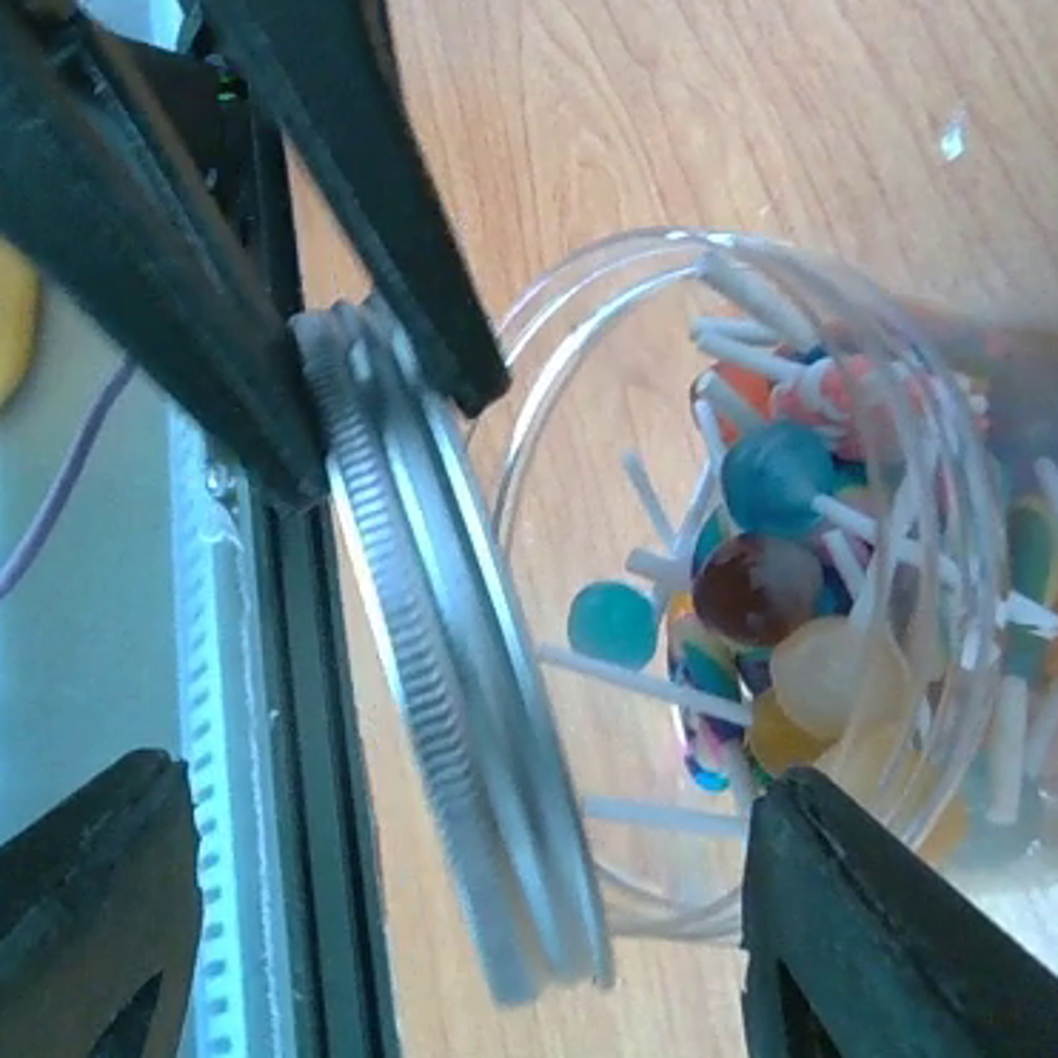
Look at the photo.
If you were aiming the camera, would you swing it left or right to put the jar dead centre?
right
If you flipped this picture across its vertical axis, on which side of the metal lid would the jar be: right or left?
left
